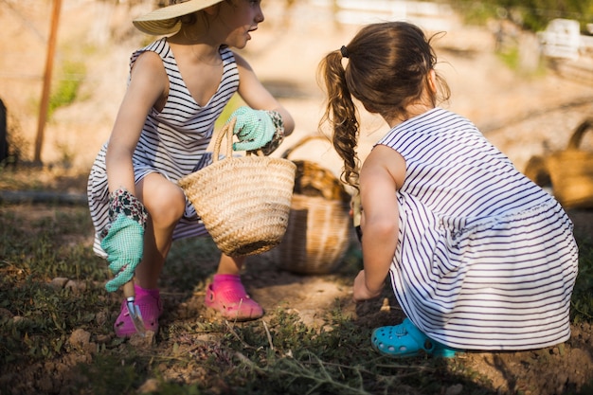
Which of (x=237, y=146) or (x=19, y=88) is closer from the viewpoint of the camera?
(x=237, y=146)

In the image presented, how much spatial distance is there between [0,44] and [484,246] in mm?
8546

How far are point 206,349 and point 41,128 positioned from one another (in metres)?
3.51

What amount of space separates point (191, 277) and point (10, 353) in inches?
44.1

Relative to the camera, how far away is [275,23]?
16656 millimetres

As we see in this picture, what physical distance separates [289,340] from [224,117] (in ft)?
16.5

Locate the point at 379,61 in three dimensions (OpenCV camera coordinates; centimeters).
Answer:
(27, -45, 217)

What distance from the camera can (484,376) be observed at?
203 cm

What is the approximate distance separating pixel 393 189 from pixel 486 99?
743 cm

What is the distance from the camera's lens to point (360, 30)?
2295mm

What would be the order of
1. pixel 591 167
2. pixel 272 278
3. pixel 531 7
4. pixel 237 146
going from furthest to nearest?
pixel 531 7 → pixel 591 167 → pixel 272 278 → pixel 237 146

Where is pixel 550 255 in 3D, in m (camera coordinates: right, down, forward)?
(0.79, 0.18, 2.04)

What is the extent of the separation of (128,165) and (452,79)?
34.6 feet

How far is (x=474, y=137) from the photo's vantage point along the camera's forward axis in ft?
7.13

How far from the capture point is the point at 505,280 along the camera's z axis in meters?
1.99

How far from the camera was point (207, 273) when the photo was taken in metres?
3.25

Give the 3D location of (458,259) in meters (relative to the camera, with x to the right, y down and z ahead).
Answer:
(0.50, 0.19, 2.01)

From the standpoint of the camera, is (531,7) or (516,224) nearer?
(516,224)

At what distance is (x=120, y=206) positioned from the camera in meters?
2.09

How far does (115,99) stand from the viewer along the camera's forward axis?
685 cm

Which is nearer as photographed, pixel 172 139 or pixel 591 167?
pixel 172 139

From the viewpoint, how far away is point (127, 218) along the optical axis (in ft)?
6.83

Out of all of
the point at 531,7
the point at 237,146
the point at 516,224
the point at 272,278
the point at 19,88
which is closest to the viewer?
the point at 516,224
